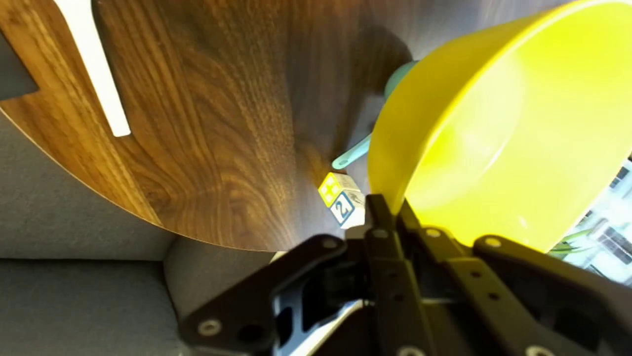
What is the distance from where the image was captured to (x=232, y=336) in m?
0.08

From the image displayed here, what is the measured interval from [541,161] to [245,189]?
0.25 meters

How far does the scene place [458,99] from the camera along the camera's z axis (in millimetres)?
127

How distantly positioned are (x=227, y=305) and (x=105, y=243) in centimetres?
127.7

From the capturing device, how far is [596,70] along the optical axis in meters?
0.20

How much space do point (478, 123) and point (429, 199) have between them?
0.06 m

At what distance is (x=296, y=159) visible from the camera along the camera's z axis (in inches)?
14.45

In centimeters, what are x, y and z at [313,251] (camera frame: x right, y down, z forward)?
(-0.2, 2.3, 11.4)

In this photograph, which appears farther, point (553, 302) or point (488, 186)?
point (488, 186)

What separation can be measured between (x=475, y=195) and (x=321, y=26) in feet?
0.56

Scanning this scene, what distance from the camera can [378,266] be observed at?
10.0 cm

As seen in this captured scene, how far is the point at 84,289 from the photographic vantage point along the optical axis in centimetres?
112.5

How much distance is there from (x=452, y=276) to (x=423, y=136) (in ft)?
0.19

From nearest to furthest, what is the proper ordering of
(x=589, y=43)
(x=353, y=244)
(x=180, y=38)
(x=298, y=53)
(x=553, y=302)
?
(x=553, y=302) < (x=353, y=244) < (x=589, y=43) < (x=180, y=38) < (x=298, y=53)

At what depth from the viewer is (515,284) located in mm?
112

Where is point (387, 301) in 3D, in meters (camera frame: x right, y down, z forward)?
(0.016, 0.029, 0.086)

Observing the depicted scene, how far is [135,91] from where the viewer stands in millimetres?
247

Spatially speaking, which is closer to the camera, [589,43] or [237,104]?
[589,43]

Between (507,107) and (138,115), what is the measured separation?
253 millimetres

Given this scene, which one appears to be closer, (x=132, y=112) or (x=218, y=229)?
(x=132, y=112)

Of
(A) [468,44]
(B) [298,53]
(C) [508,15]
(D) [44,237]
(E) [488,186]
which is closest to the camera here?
(A) [468,44]

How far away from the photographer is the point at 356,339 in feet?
0.27

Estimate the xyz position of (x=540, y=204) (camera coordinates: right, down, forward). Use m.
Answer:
(0.152, 0.017, 0.248)
